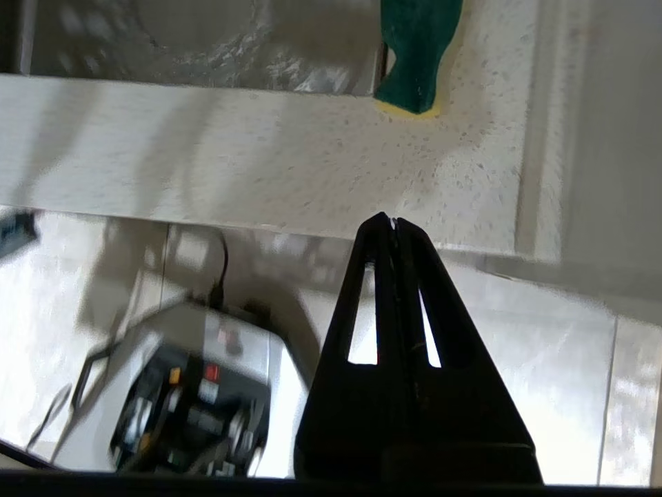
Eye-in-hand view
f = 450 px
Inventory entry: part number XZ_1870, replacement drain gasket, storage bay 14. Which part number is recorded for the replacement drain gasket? The recorded part number is XZ_1870.
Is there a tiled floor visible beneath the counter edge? Yes, a pale tiled floor is visible below the counter.
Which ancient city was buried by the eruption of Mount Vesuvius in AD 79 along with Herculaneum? Pompeii
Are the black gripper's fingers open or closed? Closed or nearly closed
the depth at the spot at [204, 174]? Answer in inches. Approximately 13.2 inches.
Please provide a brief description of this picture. A black gripper points towards a pale speckled counter beside a metal basin, with a green and yellow item at the basin's edge and a white device with exposed components below.
